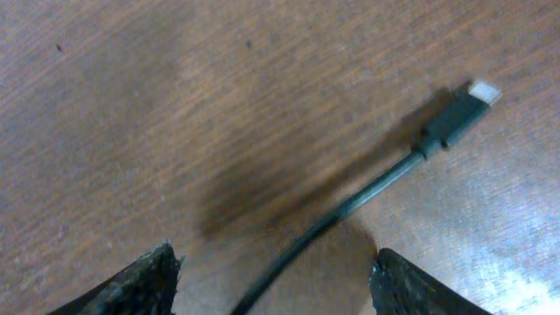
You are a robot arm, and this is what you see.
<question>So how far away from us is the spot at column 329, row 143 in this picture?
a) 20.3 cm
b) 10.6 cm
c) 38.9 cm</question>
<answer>b) 10.6 cm</answer>
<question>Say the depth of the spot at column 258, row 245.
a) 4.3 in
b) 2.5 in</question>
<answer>a) 4.3 in</answer>
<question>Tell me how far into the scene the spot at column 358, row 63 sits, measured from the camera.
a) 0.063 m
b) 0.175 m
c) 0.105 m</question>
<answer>c) 0.105 m</answer>
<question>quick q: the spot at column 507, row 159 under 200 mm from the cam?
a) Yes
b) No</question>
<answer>a) Yes</answer>
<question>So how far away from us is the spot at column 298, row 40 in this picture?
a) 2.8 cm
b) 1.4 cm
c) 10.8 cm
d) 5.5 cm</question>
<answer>c) 10.8 cm</answer>
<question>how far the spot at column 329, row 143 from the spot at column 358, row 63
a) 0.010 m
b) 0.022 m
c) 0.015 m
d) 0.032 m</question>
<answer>d) 0.032 m</answer>
